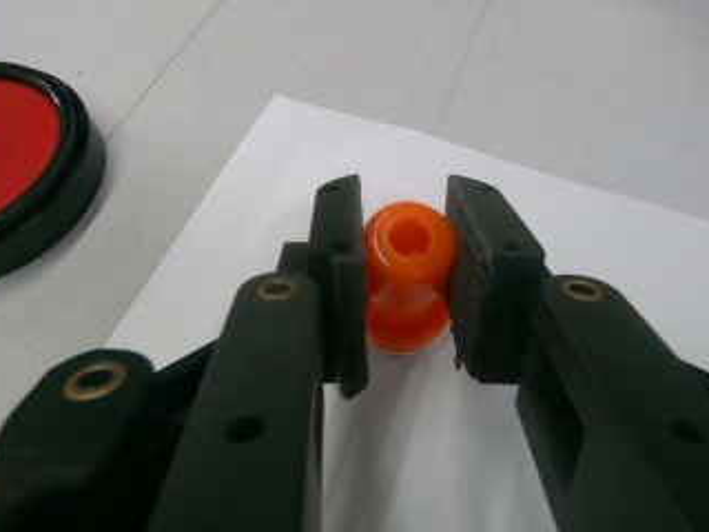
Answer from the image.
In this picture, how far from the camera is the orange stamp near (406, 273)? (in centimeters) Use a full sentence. From the lens, the orange stamp near (406, 273) is about 9.6 cm away.
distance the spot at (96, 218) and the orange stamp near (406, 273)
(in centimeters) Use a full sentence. Going straight from the spot at (96, 218) to the orange stamp near (406, 273) covers 8.8 cm.
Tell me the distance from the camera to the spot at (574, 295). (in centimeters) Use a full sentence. As far as I can tell, the spot at (574, 295) is 7.4 cm from the camera.
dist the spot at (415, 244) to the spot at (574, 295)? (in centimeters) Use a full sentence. distance from the spot at (415, 244) to the spot at (574, 295) is roughly 3.7 cm
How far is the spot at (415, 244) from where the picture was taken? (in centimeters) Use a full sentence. The distance from the camera to the spot at (415, 244) comes out to 10.2 cm.
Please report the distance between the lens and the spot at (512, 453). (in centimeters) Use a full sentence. From the viewpoint of this photo, the spot at (512, 453) is 10.1 cm away.
